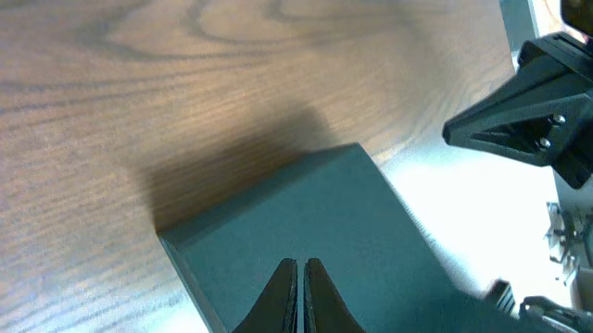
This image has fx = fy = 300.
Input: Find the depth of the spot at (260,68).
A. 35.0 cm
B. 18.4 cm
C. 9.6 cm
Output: A
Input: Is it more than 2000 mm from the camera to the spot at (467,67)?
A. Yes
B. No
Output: B
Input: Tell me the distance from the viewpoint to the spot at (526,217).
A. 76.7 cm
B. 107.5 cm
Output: A
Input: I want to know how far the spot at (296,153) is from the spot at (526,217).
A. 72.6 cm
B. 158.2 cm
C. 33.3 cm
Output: A
